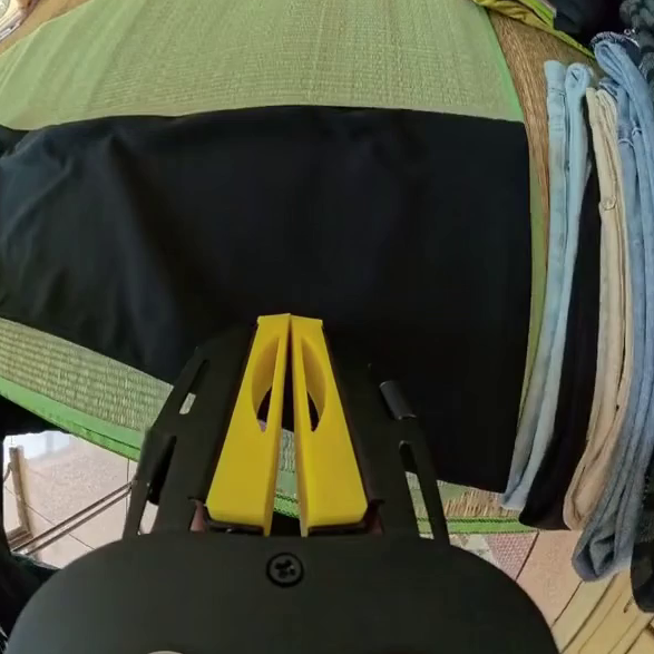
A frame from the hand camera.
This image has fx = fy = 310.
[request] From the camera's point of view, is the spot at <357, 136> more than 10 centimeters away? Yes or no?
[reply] Yes
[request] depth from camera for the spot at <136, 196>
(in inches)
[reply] 9.9 inches
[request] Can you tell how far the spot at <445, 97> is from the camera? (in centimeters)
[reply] 25.4 centimeters
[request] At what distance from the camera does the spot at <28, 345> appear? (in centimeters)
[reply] 25.3 centimeters
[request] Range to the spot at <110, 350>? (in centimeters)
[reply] 24.4 centimeters
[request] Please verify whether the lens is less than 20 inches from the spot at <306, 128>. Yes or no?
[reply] Yes
